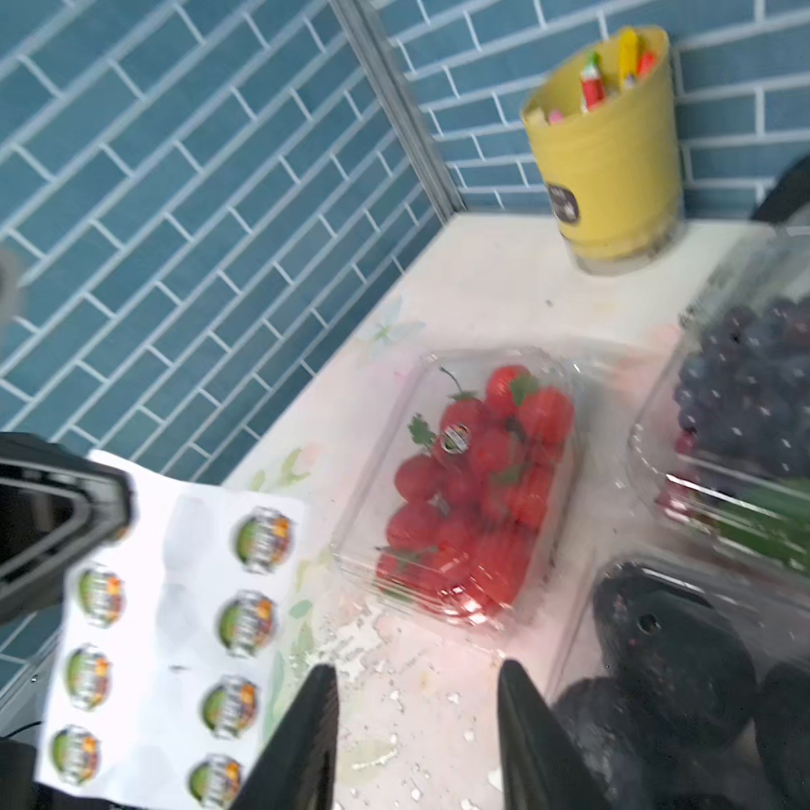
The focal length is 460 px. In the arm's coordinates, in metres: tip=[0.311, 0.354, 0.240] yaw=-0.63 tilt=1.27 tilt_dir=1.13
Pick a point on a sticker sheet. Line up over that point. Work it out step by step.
Sticker sheet: pixel (175, 597)
Where the gripper would land: (621, 802)
Error right in the image: about -0.085 m
Error up in the image: about 0.032 m
Image right, in the arm's axes = (cos(yaw), sin(yaw)) = (cos(-0.63), sin(-0.63)) = (0.808, -0.589)
Image up, in the arm's axes = (-sin(yaw), cos(yaw)) = (0.589, 0.808)
Move = error right * image right + error up * image up = -0.085 * (0.808, -0.589) + 0.032 * (0.589, 0.808) = (-0.050, 0.076) m
Target = tip + move = (0.311, 0.354) + (-0.050, 0.076) = (0.261, 0.430) m
Length of the move = sqrt((-0.050)^2 + 0.076^2) = 0.091 m
Lined up before the move (within 0.02 m)? 0.091 >= 0.02, so no
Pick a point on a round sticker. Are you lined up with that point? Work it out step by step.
Round sticker: pixel (89, 665)
Where the gripper would land: (621, 802)
Error right in the image: about -0.124 m
Error up in the image: about 0.019 m
Image right, in the arm's axes = (cos(yaw), sin(yaw)) = (cos(-0.63), sin(-0.63)) = (0.808, -0.589)
Image up, in the arm's axes = (-sin(yaw), cos(yaw)) = (0.589, 0.808)
Move = error right * image right + error up * image up = -0.124 * (0.808, -0.589) + 0.019 * (0.589, 0.808) = (-0.089, 0.088) m
Target = tip + move = (0.311, 0.354) + (-0.089, 0.088) = (0.222, 0.442) m
Length of the move = sqrt((-0.089)^2 + 0.088^2) = 0.125 m
Lined up (within 0.02 m)? 0.125 >= 0.02, so no
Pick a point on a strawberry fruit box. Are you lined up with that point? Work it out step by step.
Strawberry fruit box: pixel (453, 516)
Where the gripper would land: (621, 802)
Error right in the image: about -0.060 m
Error up in the image: about 0.150 m
Image right, in the arm's axes = (cos(yaw), sin(yaw)) = (cos(-0.63), sin(-0.63)) = (0.808, -0.589)
Image up, in the arm's axes = (-sin(yaw), cos(yaw)) = (0.589, 0.808)
Move = error right * image right + error up * image up = -0.060 * (0.808, -0.589) + 0.150 * (0.589, 0.808) = (0.040, 0.157) m
Target = tip + move = (0.311, 0.354) + (0.040, 0.157) = (0.351, 0.511) m
Length of the move = sqrt(0.040^2 + 0.157^2) = 0.162 m
Lined up (within 0.02 m)? 0.162 >= 0.02, so no
